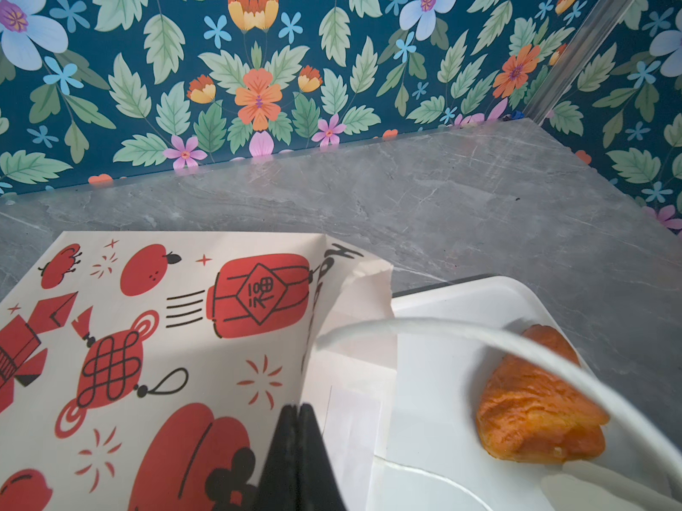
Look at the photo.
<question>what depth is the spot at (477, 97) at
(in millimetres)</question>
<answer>605 millimetres</answer>
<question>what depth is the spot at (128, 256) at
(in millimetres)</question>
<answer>213 millimetres</answer>
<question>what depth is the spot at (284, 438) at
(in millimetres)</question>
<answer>75 millimetres</answer>
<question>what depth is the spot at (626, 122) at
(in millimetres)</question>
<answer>585 millimetres</answer>
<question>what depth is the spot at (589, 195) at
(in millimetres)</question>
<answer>534 millimetres</answer>
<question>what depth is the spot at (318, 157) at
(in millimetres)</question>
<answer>479 millimetres</answer>
